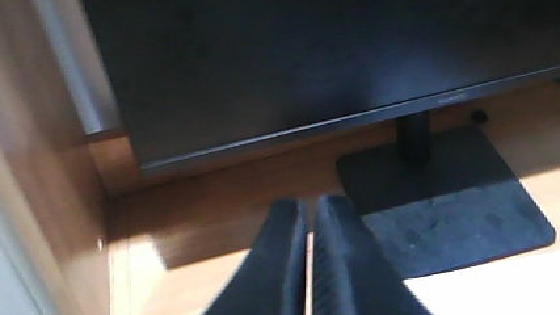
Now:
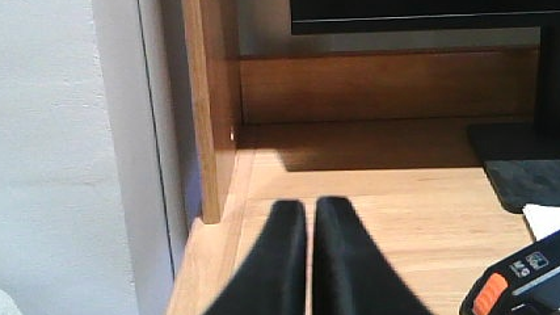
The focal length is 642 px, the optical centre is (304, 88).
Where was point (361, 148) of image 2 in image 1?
[237, 215]
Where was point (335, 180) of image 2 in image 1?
[219, 273]
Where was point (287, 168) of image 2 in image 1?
[167, 264]
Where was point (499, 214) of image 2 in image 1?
hidden
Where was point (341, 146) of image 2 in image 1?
[217, 214]
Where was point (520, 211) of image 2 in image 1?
hidden
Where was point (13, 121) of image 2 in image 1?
out of view
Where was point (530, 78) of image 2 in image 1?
hidden
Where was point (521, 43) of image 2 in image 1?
hidden
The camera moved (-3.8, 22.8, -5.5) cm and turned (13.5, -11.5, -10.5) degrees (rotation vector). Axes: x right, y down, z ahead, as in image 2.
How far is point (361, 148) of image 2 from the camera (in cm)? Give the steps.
In image 1: (237, 215)
Lens distortion: small
Without the rotation = (237, 215) rotated by (-13.5, 11.5, 10.5) degrees = (328, 378)
Disparity in y = 378 - 148 = 230 px
Pixels from centre = 378 - 88 = 290 px
Depth = (focal length · move down - pixels from centre · move ahead) / disparity = (642 · 22.8 - 290 · (-5.5)) / 230 = (14637.6 - (-1595)) / 230 = 16232.6 / 230 = 70.6 cm
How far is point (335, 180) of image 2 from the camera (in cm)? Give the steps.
In image 1: (219, 273)
Lens distortion: small
Without the rotation = (219, 273) rotated by (-13.5, 11.5, 10.5) degrees = (296, 439)
Disparity in y = 439 - 180 = 259 px
Pixels from centre = 439 - 88 = 351 px
Depth = (focal length · move down - pixels from centre · move ahead) / disparity = (642 · 22.8 - 351 · (-5.5)) / 259 = (14637.6 - (-1930.5)) / 259 = 16568.1 / 259 = 64.0 cm
